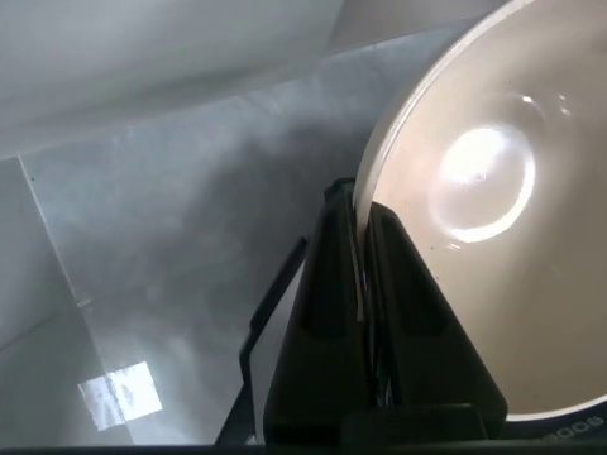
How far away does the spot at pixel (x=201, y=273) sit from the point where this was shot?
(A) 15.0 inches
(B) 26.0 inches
B
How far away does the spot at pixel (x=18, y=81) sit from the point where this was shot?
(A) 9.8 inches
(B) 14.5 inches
A
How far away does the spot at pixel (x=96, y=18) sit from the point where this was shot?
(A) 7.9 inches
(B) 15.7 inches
A
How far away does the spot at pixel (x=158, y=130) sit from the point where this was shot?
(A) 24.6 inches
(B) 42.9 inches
A
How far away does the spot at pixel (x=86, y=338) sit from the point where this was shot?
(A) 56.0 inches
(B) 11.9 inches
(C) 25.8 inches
C
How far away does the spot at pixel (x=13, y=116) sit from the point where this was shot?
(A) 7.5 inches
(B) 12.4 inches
B
